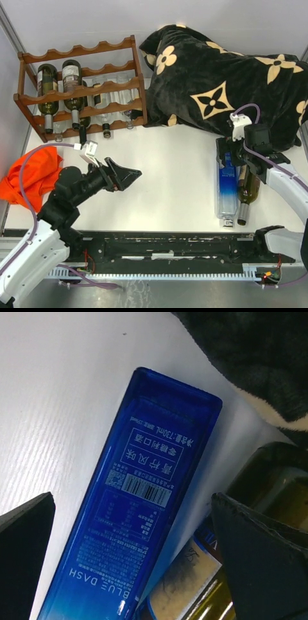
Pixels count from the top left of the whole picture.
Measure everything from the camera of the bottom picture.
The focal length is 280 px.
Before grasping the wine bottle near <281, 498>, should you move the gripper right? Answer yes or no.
yes
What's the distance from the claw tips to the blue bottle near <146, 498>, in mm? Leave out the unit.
27
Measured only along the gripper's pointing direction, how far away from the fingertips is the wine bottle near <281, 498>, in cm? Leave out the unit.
1.0
